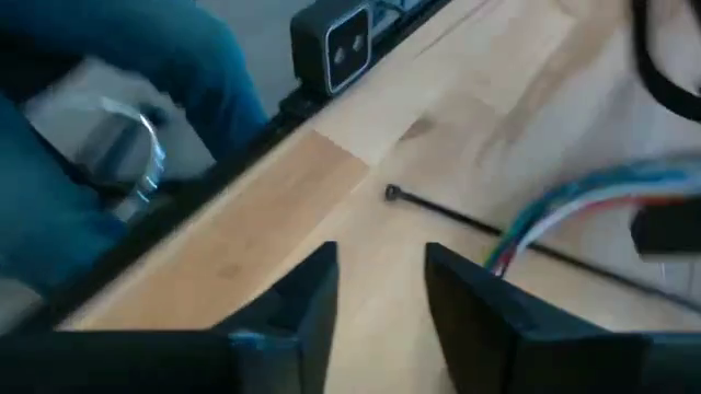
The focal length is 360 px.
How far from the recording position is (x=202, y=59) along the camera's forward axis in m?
0.565

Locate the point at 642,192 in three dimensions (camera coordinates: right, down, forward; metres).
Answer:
(0.172, -0.003, 0.207)

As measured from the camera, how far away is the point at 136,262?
0.169 m

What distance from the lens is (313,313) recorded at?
6.5 cm

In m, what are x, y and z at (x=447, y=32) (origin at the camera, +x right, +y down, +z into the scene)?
(0.078, -0.132, 0.282)

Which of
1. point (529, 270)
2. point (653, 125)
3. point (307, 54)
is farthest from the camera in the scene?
point (653, 125)

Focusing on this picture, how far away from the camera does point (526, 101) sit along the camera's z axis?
0.801 ft

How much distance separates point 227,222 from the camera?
18.3cm

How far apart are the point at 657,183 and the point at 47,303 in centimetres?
32.8

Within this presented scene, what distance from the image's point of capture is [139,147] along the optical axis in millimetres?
1019

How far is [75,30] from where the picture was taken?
0.477m

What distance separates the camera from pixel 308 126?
0.725 ft

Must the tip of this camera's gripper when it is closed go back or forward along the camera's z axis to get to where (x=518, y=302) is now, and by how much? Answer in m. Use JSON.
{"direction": "back", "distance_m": 0.042}

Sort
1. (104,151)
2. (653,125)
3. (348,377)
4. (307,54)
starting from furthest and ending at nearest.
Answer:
(104,151)
(653,125)
(307,54)
(348,377)

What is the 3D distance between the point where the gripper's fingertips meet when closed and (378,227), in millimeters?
77

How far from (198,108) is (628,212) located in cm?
62.0

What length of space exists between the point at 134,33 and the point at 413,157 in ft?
1.651

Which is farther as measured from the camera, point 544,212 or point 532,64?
point 532,64

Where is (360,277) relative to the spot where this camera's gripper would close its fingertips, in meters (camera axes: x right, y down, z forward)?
(-0.006, 0.020, 0.062)

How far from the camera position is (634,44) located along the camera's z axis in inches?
11.28

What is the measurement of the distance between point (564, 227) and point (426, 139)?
91mm

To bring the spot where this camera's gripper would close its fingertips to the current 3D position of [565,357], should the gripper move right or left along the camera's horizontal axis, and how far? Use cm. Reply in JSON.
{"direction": "right", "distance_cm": 1.8}

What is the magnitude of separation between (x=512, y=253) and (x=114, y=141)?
1.155m

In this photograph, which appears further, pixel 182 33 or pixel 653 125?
pixel 182 33

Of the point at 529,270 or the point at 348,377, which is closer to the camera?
the point at 348,377

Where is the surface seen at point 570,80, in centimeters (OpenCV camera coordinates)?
(16.1, -8.6, 25.9)

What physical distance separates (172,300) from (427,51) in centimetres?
23.5
